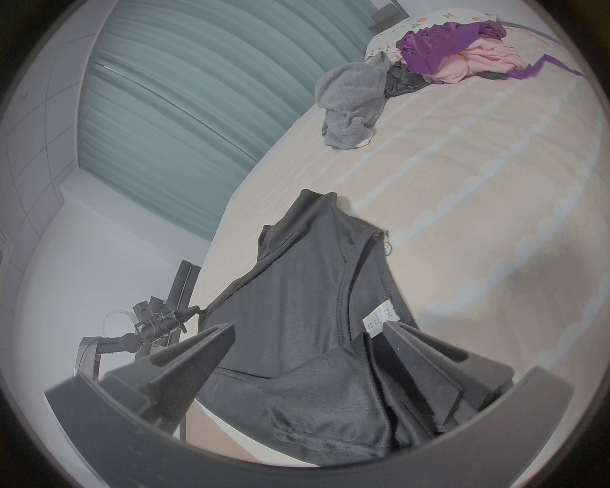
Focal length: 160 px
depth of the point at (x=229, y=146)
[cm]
About 135.6 cm
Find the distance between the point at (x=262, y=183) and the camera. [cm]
About 68.2 cm
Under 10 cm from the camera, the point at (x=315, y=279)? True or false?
False
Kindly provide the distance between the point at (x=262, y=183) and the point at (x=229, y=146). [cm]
About 109.3 cm
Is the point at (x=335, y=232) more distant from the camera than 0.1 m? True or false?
True
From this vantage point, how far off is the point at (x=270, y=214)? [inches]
About 17.2 in
